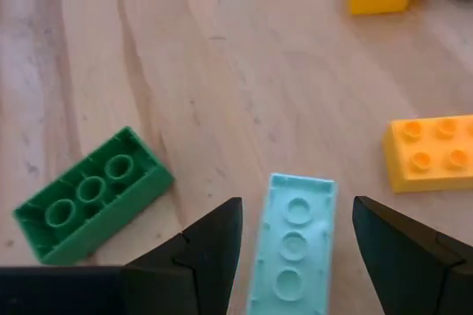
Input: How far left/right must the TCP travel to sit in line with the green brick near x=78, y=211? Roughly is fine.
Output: 10 centimetres left
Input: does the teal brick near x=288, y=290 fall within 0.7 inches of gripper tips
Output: no
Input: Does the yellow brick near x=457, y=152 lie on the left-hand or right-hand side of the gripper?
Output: right
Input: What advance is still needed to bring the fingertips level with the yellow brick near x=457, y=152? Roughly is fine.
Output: 3 centimetres
